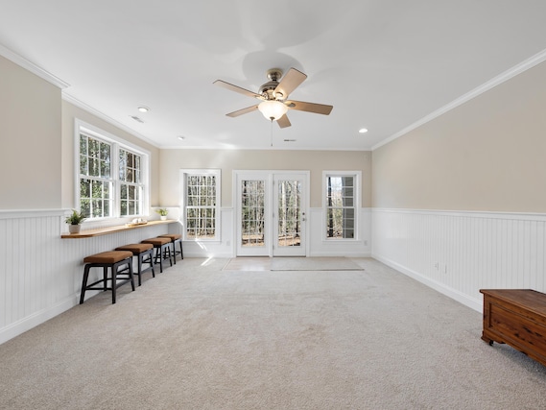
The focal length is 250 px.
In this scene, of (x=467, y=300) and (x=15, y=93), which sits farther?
(x=467, y=300)

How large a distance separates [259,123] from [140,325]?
10.6 ft

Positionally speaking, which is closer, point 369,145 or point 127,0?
point 127,0

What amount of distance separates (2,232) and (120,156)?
255 centimetres

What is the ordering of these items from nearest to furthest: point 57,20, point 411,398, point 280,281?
point 411,398
point 57,20
point 280,281

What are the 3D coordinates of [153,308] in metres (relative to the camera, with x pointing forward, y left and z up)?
(2.97, 1.44, -1.25)

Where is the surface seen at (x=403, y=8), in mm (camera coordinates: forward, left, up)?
(1686, -901, 1357)

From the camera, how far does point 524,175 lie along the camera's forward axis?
7.92 ft

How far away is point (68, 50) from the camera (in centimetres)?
223

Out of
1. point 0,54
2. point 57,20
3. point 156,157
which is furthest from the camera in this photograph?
point 156,157

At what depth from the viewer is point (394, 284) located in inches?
151

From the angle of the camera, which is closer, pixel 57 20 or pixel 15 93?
pixel 57 20

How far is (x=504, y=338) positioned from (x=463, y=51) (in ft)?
8.19

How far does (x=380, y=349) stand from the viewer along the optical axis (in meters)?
2.10

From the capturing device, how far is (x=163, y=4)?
1.69m

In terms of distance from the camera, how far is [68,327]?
250 centimetres

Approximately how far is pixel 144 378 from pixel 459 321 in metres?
3.04

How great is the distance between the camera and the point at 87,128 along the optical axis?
3537 mm

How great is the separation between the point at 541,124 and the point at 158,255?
5836 mm

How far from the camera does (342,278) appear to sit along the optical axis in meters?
4.13

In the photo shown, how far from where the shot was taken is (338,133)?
476cm

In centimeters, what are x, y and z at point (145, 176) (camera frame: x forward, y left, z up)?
(530, 273, 62)

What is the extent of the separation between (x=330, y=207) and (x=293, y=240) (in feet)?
4.00
